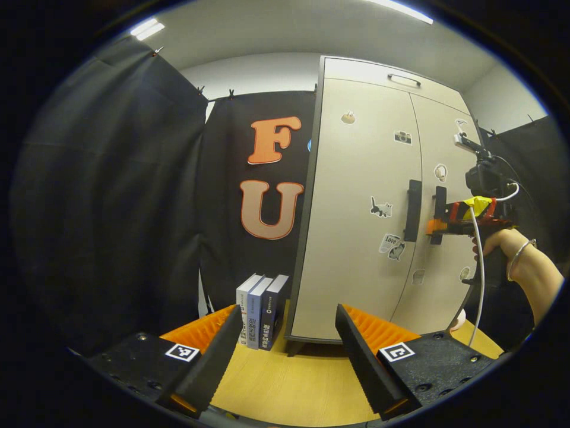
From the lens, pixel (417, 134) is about 36 cm away.
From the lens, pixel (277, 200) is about 95 cm away.
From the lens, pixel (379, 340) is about 8 cm away.
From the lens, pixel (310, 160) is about 41 cm away.
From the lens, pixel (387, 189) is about 38 cm away.
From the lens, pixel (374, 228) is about 38 cm away.
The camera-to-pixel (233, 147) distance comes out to 101 cm.
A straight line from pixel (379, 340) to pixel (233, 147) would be 113 cm long.
